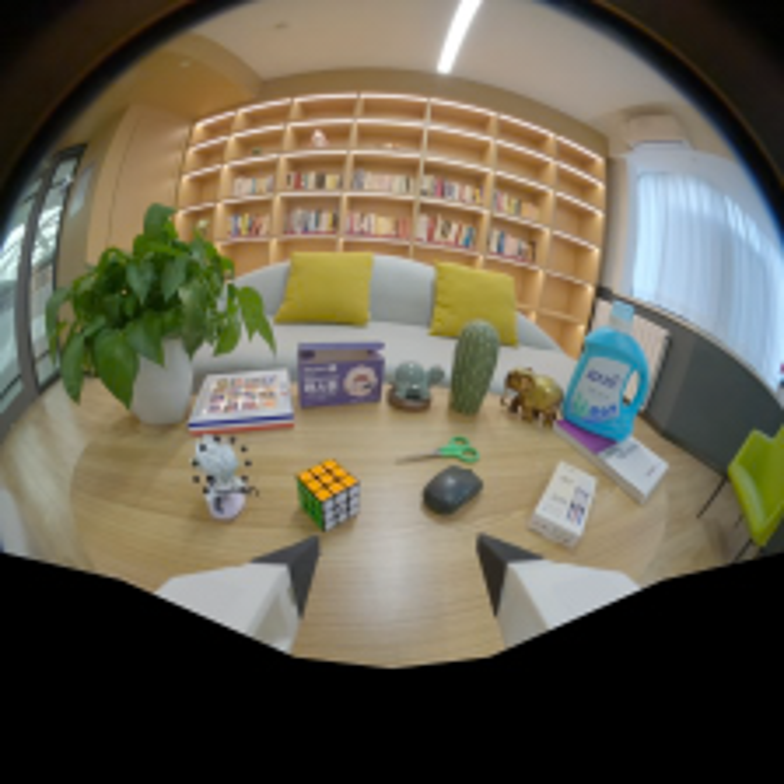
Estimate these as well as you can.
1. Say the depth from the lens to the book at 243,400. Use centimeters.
about 50.6 cm
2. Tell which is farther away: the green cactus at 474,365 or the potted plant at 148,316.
the green cactus
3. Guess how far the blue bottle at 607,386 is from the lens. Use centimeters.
about 49.4 cm
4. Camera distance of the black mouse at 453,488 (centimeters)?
about 36.4 cm
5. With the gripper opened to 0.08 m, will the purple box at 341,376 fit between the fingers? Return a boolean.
false
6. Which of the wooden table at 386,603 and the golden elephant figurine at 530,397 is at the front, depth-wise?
the wooden table
